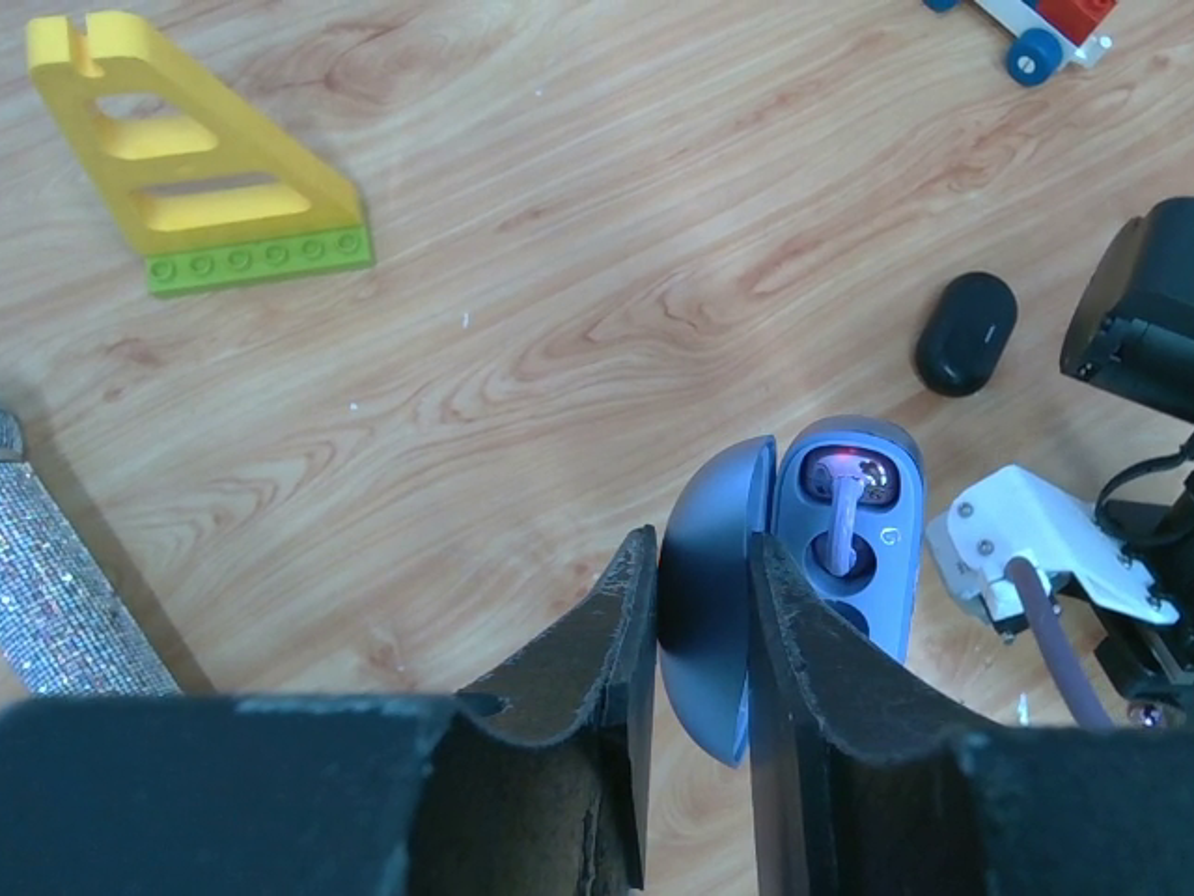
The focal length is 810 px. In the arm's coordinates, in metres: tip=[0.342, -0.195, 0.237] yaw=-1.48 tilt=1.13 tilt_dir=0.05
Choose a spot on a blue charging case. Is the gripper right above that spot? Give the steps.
Blue charging case: pixel (741, 499)
Going straight down, the gripper lands at: (706, 549)
Offset right in the image ≈ 0.003 m
Offset up in the image ≈ 0.005 m
Image right, in the arm's axes = (cos(yaw), sin(yaw)) = (cos(-1.48), sin(-1.48)) = (0.091, -0.996)
Image up, in the arm's axes = (-sin(yaw), cos(yaw)) = (0.996, 0.091)
Move = offset right · image right + offset up · image up = 0.003 · (0.091, -0.996) + 0.005 · (0.996, 0.091) = (0.005, -0.003) m
Target = tip + move = (0.342, -0.195) + (0.005, -0.003) = (0.347, -0.198) m
Length of the move = √(0.005² + (-0.003)²) = 0.006 m
Lined up (within 0.02 m)? 0.006 < 0.02, so yes
